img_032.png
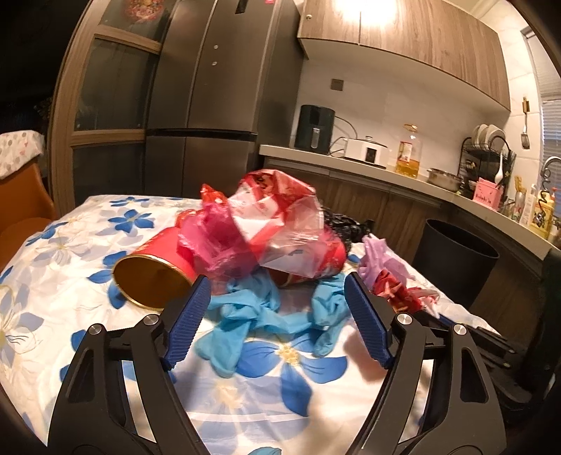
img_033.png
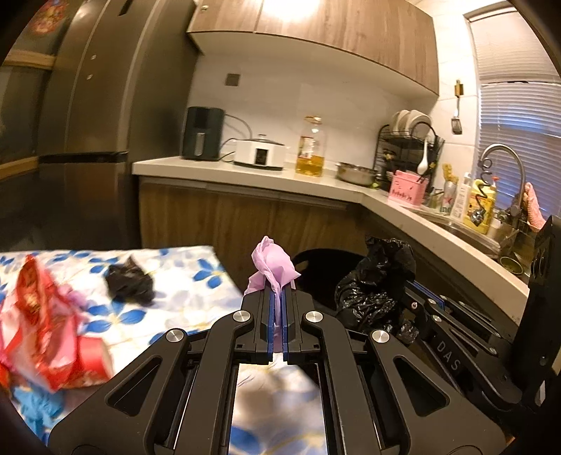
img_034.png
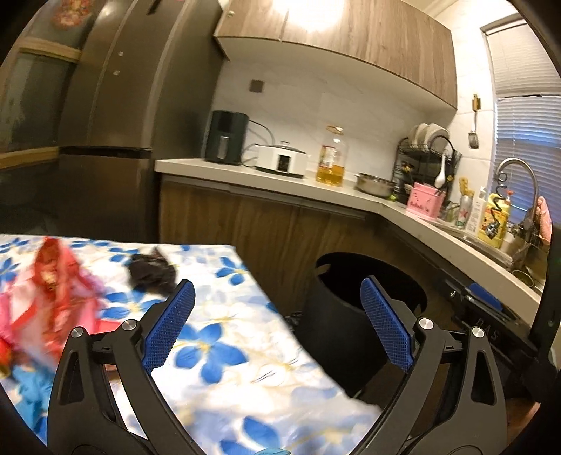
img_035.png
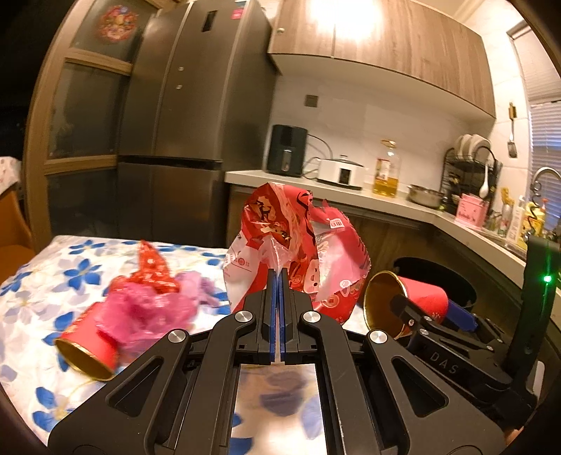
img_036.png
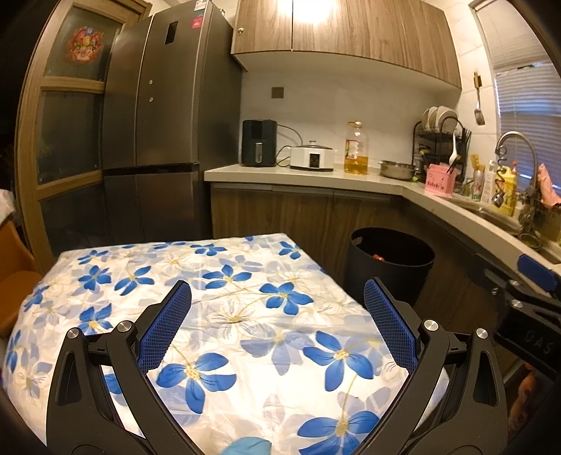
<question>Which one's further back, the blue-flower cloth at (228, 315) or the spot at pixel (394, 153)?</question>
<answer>The spot at pixel (394, 153)</answer>
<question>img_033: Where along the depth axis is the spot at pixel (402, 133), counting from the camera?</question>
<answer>101.4cm</answer>
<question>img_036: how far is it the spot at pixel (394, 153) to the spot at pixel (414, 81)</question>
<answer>58.9cm</answer>
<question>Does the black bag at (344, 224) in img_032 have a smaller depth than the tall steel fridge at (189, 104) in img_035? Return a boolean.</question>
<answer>True</answer>
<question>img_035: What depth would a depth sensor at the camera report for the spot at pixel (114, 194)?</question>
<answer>104.3cm</answer>
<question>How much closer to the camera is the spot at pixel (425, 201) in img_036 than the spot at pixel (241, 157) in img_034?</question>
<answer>59.0cm</answer>
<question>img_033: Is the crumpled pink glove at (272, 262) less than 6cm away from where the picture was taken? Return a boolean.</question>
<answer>False</answer>
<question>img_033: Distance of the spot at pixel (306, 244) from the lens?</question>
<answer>91.5cm</answer>
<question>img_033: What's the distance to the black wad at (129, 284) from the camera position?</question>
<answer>25.1cm</answer>
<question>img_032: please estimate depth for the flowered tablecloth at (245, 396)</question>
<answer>11.1cm</answer>
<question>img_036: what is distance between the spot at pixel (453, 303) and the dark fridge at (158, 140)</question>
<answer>133.2cm</answer>
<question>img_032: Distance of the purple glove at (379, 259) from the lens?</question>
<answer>22.9cm</answer>
